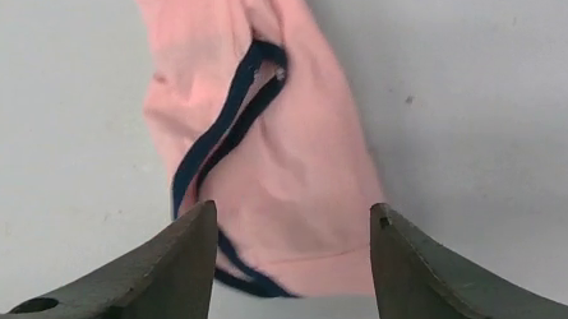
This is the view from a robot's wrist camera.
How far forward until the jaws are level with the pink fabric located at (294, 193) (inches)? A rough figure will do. 2in or so.
